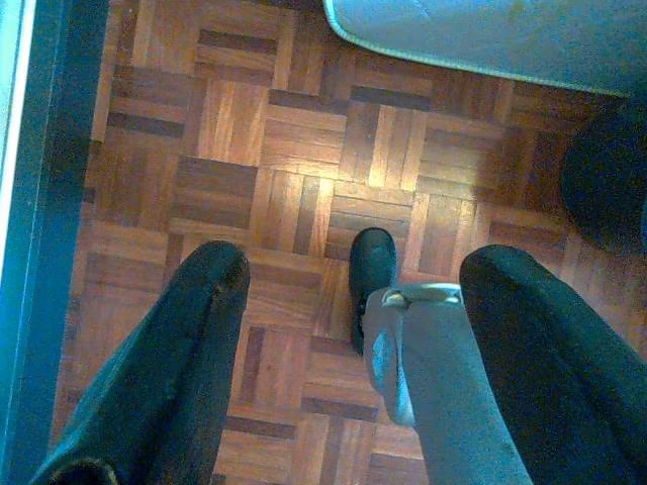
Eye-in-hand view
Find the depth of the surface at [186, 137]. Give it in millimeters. 644 mm.
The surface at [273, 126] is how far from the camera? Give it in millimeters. 642 mm.
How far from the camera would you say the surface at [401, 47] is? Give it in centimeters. 57.8 cm.
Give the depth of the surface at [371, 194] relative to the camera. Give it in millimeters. 649 mm.
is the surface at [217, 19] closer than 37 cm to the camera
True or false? False.
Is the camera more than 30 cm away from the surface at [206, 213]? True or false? True.
